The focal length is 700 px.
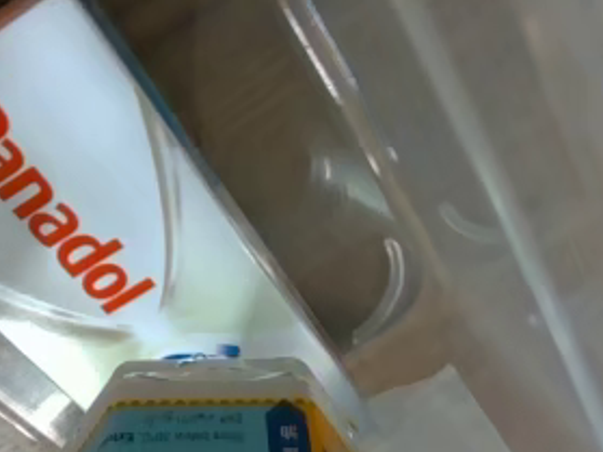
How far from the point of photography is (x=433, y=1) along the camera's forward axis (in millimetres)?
153

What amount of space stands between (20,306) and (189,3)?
68 mm

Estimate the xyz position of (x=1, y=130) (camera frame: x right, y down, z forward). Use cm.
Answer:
(-4.9, -1.6, 11.1)

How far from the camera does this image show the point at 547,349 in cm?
21.2

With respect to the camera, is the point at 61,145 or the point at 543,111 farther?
the point at 543,111

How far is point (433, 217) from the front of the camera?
17.9 cm

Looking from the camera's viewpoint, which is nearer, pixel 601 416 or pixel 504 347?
pixel 504 347

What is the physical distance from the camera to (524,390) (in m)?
0.218

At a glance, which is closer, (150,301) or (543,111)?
(150,301)

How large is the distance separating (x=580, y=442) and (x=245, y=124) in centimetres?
16.2

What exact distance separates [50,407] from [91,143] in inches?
3.67

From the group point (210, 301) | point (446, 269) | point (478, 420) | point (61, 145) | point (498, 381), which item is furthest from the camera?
point (498, 381)

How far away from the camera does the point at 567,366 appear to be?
0.716ft

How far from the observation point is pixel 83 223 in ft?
0.402

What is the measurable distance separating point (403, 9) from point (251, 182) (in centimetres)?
4.9

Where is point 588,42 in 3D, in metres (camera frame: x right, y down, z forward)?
(0.064, -0.041, 0.167)

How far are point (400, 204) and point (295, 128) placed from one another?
0.035 m

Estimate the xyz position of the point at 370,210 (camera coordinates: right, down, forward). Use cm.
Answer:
(1.6, -0.3, 17.4)

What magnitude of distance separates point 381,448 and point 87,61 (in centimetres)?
11.8

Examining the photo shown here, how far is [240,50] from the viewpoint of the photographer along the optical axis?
14.7 cm

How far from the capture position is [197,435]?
7.2 centimetres

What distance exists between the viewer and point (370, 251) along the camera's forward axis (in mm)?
180

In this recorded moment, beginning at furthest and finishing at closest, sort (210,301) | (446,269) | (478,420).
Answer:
1. (446,269)
2. (478,420)
3. (210,301)
